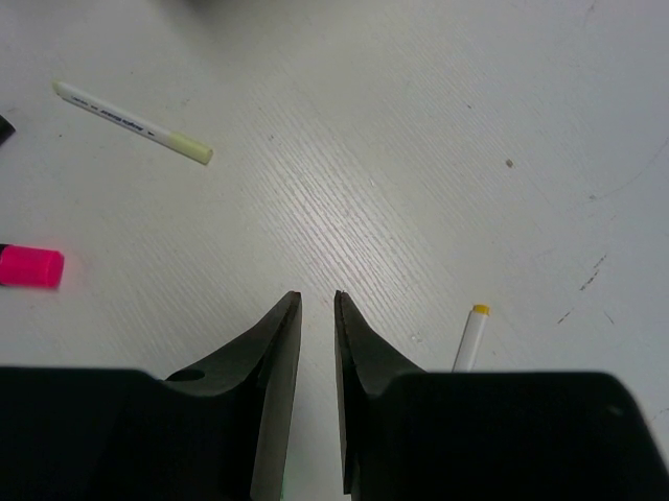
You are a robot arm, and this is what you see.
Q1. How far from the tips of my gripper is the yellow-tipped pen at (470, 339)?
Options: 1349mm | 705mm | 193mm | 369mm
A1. 193mm

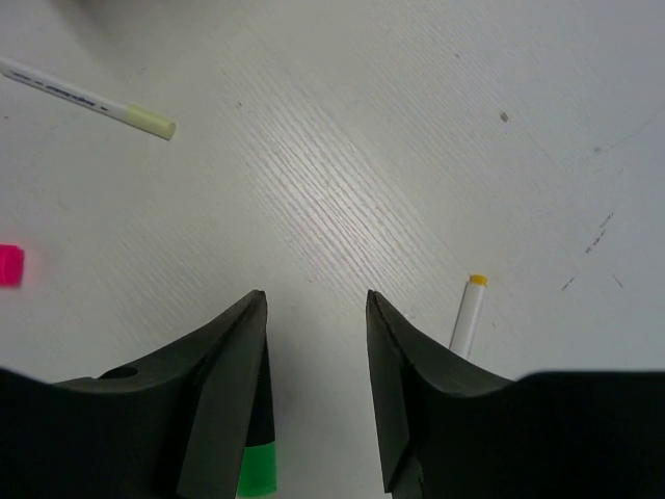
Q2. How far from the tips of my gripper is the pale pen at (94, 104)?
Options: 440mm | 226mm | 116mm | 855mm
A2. 226mm

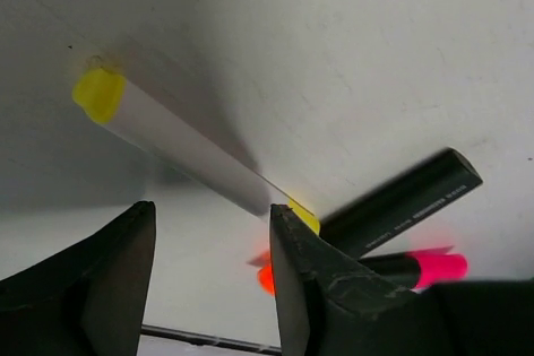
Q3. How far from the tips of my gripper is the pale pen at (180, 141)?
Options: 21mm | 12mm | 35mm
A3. 35mm

